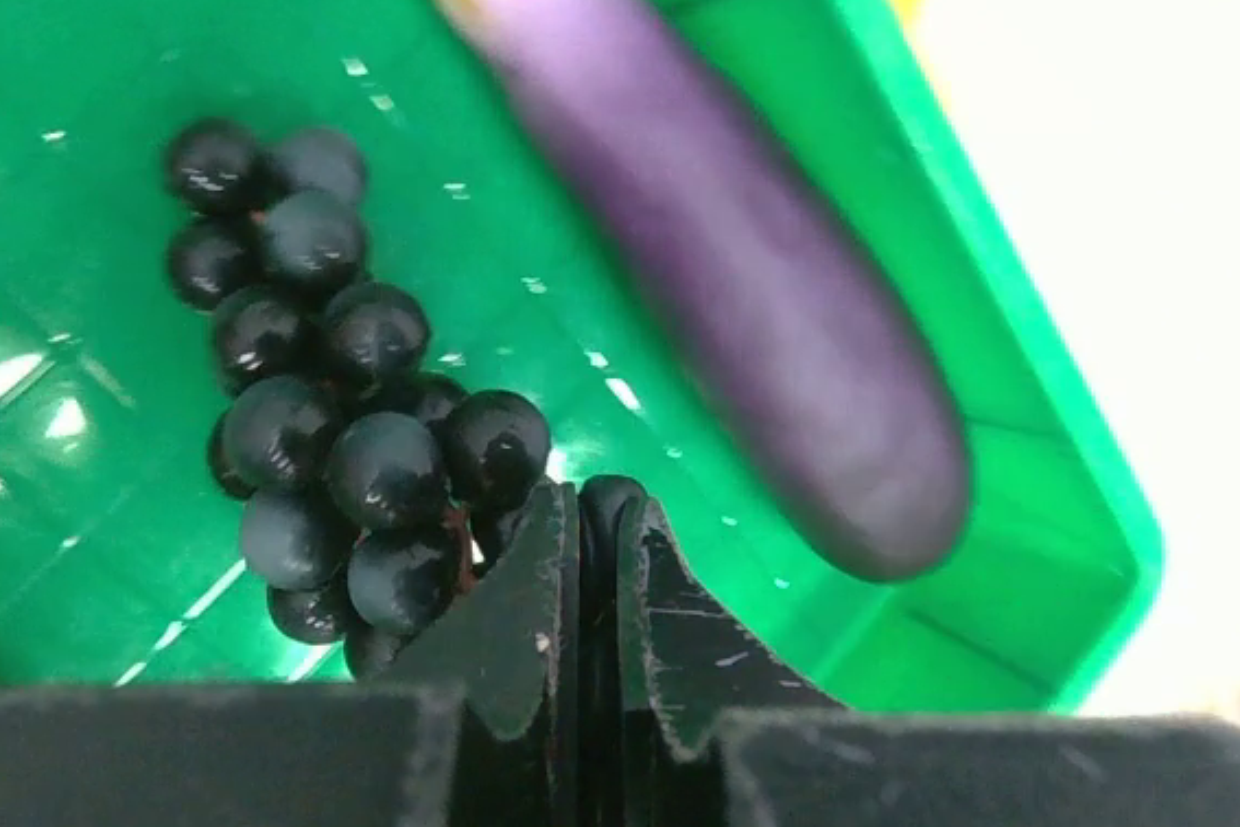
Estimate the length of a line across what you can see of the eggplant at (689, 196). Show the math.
Physical span ≈ 3.8 cm
Edge pixels: (618, 246), (775, 138)
Apparent span = √((775 - 618)² + (246 - 138)²) = 191 px
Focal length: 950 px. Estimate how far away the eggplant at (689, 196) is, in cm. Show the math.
Distance from the camera = focal length × physical span / apparent span = 950 × 3.8 / 191 = 18.9 cm
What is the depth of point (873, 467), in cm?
21.3
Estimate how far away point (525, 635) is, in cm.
8.8
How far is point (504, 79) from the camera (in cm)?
18.2
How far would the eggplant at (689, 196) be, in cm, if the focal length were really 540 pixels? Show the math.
Distance from the camera = focal length × physical span / apparent span = 540 × 3.8 / 191 = 10.7 cm
